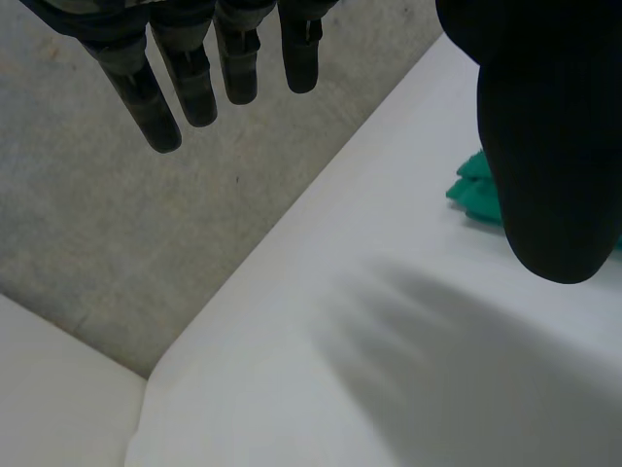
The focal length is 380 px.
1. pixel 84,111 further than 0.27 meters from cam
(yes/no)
yes
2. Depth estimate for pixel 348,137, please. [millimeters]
681 millimeters
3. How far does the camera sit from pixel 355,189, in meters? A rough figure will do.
0.48 meters
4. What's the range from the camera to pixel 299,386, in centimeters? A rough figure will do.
29 centimeters
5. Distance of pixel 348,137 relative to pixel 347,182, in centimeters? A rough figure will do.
19 centimeters
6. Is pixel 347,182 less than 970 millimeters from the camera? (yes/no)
yes
